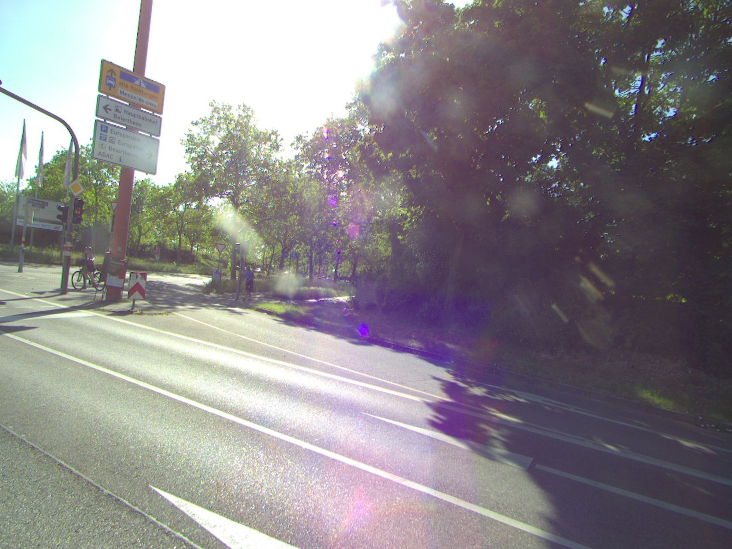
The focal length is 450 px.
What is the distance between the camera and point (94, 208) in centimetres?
4008

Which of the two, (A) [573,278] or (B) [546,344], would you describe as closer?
(B) [546,344]

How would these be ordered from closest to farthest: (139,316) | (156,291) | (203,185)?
(139,316), (156,291), (203,185)

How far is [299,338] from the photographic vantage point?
11.9 metres

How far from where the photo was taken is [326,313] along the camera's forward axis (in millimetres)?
19681

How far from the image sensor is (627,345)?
1226 cm

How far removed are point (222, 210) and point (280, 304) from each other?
2370 cm

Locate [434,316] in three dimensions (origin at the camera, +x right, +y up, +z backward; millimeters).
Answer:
(2284, -1360, -15302)

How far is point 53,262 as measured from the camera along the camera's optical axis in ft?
107

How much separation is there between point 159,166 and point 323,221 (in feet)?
63.4

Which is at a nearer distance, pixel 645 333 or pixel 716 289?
pixel 716 289

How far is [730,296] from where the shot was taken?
1008cm

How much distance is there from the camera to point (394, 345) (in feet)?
41.7

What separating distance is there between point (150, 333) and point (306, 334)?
473cm

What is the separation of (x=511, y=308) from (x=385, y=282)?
5472mm

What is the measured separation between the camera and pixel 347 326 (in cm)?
1464

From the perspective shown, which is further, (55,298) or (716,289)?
(55,298)

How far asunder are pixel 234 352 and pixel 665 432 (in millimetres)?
7360

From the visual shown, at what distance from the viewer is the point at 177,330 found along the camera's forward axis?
1029cm

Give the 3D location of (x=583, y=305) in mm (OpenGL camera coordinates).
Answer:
(6191, -857, -13269)

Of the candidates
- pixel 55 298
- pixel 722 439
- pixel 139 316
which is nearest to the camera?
pixel 722 439

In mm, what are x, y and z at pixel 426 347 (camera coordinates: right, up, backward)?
(1629, -1930, -12422)

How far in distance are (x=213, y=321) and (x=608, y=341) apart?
1111cm
